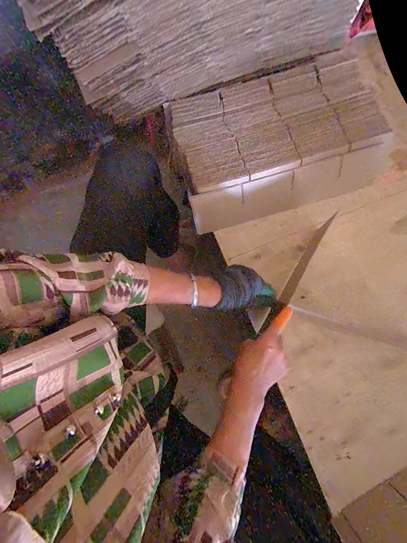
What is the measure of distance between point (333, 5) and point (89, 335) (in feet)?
2.45

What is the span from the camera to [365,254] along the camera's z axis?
1.908 feet

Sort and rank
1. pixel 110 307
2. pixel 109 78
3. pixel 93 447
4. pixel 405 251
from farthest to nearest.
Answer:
1. pixel 405 251
2. pixel 109 78
3. pixel 110 307
4. pixel 93 447

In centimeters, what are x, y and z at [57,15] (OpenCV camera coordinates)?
(-20.7, -36.2, 32.5)

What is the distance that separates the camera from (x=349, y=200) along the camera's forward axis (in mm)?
584

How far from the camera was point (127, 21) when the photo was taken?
1.209 ft

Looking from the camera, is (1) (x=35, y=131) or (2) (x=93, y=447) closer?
(2) (x=93, y=447)

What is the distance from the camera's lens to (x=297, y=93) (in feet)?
1.77

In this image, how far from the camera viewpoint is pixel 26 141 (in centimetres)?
47.7

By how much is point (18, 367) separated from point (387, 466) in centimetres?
68.4

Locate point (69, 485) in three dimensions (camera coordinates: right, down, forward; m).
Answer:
(-0.106, 0.169, 0.182)

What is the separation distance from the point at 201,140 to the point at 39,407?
550 millimetres

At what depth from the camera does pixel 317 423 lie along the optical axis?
49.9 cm

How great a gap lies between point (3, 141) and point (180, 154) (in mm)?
352

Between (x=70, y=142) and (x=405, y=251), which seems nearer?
(x=70, y=142)

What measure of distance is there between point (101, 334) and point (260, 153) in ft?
1.60

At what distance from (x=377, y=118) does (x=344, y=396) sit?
62.3 centimetres

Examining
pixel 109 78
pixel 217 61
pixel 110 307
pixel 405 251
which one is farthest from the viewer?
pixel 405 251

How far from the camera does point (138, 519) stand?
0.21 m

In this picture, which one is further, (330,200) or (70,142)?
(330,200)

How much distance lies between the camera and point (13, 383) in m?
0.18

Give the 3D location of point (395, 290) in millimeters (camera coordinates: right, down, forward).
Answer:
(473, 48, 567)

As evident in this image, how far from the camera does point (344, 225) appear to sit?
58.5 centimetres
